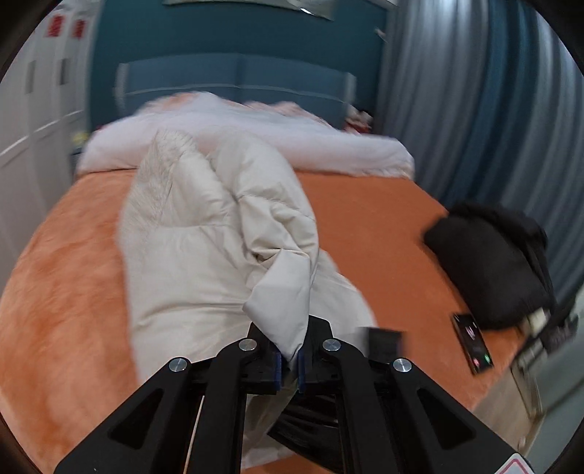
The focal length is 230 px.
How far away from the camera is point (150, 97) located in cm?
108.8

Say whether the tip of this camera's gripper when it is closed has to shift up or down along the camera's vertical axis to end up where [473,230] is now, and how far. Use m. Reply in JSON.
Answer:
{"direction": "up", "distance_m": 0.077}

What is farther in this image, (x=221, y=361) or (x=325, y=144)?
(x=325, y=144)

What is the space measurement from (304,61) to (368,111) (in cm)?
82.5

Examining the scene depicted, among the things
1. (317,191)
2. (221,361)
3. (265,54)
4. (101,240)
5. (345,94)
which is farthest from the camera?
(345,94)

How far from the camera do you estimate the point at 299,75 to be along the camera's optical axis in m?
1.400

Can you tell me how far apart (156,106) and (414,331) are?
1.700 meters

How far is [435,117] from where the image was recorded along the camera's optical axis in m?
1.247

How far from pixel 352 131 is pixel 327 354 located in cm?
213.6

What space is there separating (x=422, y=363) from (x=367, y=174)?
3.016 feet

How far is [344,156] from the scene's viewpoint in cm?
92.3

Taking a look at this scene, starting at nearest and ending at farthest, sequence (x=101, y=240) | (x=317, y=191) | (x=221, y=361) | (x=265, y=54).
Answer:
1. (x=221, y=361)
2. (x=101, y=240)
3. (x=317, y=191)
4. (x=265, y=54)

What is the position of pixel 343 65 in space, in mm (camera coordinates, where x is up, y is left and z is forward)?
(1574, -431, 1473)

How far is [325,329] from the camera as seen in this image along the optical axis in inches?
3.45

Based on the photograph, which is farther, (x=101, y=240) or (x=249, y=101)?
(x=249, y=101)

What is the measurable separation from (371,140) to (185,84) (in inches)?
51.76

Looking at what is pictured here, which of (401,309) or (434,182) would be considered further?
(434,182)

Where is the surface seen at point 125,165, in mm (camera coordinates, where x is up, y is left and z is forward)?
(332, 701, 698)

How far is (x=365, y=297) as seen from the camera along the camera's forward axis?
0.425 metres

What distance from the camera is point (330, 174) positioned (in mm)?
948

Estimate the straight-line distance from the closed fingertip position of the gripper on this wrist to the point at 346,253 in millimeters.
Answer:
419

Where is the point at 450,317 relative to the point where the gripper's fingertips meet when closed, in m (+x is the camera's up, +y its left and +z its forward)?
(-0.130, -0.361, 0.277)

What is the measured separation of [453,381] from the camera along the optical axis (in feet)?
0.919

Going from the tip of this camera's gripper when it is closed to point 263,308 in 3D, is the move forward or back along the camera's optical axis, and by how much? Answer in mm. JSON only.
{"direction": "back", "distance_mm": 49}

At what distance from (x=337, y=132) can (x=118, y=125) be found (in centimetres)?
105.0

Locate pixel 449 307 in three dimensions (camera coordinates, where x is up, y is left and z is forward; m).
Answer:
(-0.148, -0.372, 0.431)

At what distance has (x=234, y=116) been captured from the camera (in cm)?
82.3
